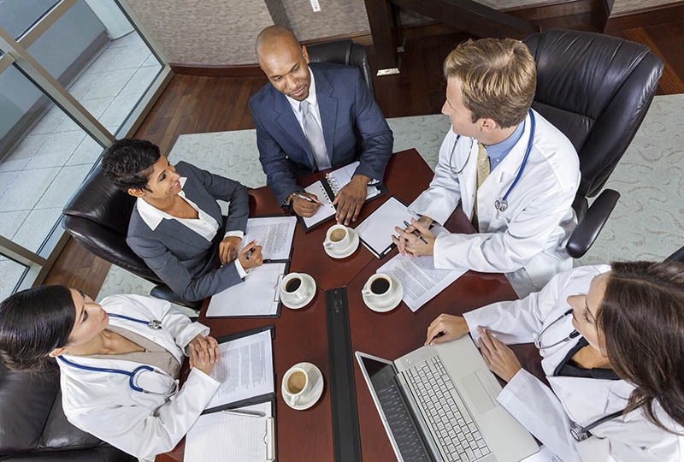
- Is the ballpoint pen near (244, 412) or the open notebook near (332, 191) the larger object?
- The open notebook.
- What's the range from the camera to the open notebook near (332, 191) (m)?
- Approx. 1.83 m.
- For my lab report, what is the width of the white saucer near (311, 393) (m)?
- Approx. 0.13 m.
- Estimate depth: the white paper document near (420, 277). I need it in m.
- Approx. 1.49 m.
